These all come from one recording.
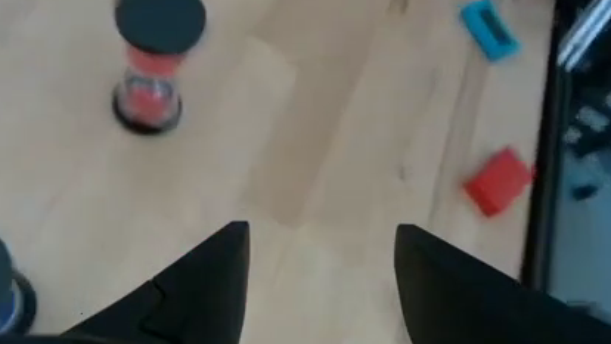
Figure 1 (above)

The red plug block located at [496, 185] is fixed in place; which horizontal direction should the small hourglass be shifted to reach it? right
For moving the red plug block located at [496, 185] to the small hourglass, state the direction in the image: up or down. up
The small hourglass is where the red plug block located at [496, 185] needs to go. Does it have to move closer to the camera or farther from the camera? closer
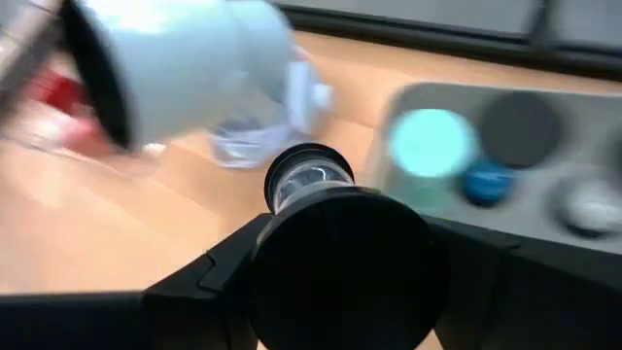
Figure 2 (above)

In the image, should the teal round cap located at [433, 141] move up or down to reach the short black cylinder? down
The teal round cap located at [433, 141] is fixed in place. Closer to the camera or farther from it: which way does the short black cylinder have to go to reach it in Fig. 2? farther
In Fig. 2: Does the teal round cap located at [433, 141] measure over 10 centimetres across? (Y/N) N
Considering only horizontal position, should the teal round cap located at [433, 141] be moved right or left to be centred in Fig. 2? left
